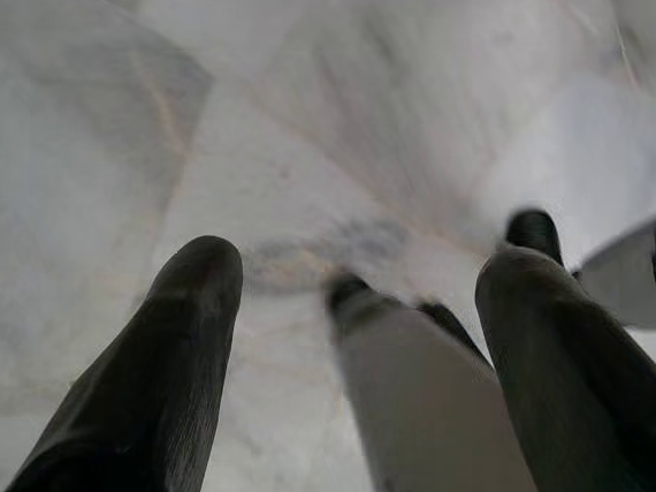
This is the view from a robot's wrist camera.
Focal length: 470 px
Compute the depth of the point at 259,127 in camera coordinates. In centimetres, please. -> 63.1 centimeters
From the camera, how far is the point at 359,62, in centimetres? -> 62.8 centimeters
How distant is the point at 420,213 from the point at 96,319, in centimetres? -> 48.3 centimeters
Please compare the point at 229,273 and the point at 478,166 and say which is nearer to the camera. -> the point at 229,273
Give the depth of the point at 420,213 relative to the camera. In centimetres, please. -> 65.0 centimeters
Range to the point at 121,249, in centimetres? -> 64.6 centimeters
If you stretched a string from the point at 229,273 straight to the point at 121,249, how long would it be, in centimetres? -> 60.9 centimeters
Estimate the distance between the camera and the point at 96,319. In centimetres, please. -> 66.1 centimeters
